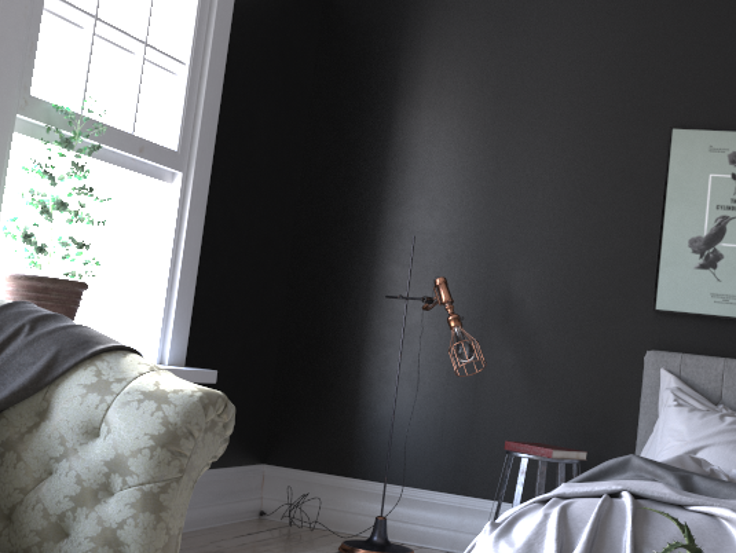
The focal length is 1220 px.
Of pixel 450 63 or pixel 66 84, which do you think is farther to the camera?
pixel 450 63

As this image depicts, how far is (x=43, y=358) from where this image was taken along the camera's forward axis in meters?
3.58

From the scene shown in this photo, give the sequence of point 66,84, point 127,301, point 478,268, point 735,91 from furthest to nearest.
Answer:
1. point 478,268
2. point 735,91
3. point 127,301
4. point 66,84

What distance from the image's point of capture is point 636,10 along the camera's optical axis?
7175 mm

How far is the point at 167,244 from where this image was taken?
628cm

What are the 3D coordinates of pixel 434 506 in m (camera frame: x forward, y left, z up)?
(7.30, -0.39, -1.36)

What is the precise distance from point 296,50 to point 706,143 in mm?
2585

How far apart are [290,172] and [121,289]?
5.50 feet

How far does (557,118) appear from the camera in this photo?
7.28m

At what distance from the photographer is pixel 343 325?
765cm

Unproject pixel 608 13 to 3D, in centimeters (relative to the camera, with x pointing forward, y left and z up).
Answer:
(723, -145, 158)

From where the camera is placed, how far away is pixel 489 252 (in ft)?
24.1

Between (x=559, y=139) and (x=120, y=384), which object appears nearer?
(x=120, y=384)

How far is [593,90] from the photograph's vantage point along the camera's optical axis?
23.7 feet

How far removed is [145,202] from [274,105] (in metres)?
1.32

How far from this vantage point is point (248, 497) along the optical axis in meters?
7.55

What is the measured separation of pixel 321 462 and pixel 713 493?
3.35 metres

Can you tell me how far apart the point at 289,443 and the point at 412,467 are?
821 mm

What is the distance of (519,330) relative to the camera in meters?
7.24

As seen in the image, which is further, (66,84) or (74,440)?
(66,84)

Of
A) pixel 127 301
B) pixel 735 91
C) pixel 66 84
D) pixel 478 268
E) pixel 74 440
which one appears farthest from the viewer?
pixel 478 268

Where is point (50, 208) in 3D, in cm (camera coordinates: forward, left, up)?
(519, 135, 29)

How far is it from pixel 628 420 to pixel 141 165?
3083 millimetres
